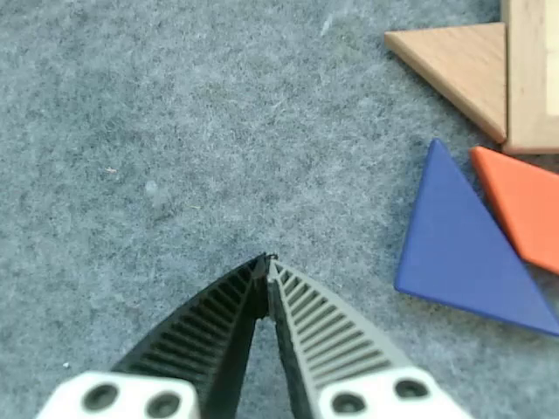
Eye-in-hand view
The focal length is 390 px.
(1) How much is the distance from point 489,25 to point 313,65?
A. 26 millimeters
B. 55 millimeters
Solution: B
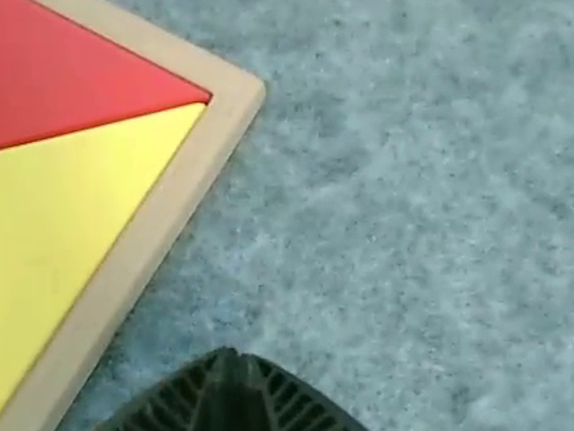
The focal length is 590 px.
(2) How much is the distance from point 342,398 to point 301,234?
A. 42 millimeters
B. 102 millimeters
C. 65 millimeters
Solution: A
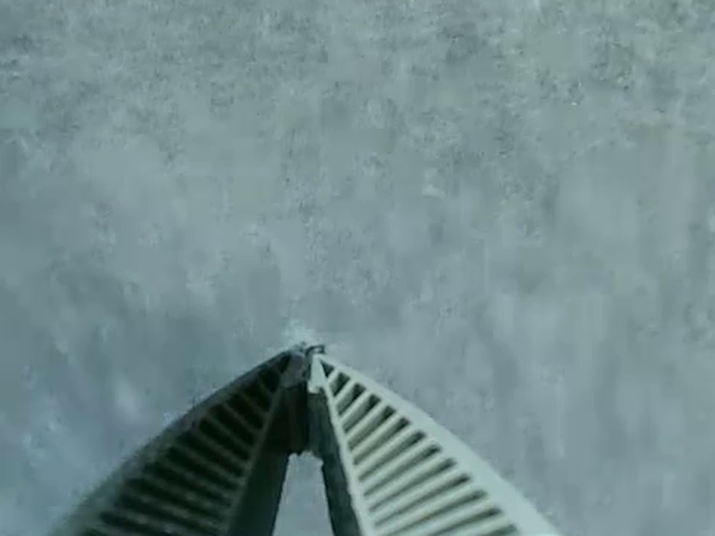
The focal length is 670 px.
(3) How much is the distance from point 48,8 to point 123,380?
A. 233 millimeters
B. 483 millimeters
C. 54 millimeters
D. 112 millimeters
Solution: D
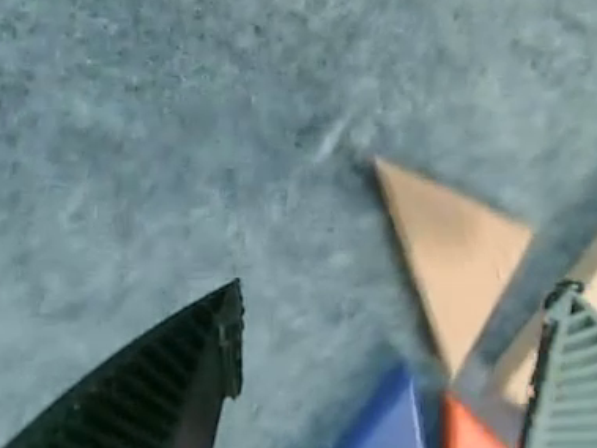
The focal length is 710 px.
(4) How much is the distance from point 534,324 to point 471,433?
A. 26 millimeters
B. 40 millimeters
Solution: A
